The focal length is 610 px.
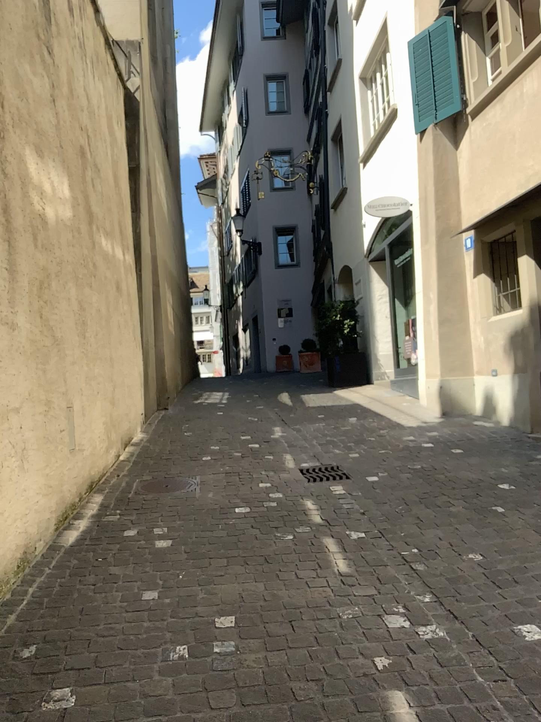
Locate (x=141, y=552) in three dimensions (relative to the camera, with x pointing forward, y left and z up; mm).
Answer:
(3402, 734, -1088)

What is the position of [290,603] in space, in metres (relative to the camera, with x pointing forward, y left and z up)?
(2.78, -0.09, -1.12)

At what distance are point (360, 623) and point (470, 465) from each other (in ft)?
8.80

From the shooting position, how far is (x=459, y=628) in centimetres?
257

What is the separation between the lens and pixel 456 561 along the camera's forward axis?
3234mm

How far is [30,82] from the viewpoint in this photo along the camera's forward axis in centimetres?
411

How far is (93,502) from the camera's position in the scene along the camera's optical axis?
4277mm

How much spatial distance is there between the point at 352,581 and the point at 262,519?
105cm

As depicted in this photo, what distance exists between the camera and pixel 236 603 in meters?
2.78

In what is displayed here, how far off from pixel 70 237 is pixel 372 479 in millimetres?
3023

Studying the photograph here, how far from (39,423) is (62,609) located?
1193mm

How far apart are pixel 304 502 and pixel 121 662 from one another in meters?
2.16

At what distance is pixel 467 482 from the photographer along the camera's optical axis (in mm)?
4543

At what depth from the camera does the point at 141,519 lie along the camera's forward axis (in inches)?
156

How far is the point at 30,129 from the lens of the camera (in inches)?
155

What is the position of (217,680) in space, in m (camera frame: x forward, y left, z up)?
(2.21, 0.20, -1.17)

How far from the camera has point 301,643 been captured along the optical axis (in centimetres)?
245
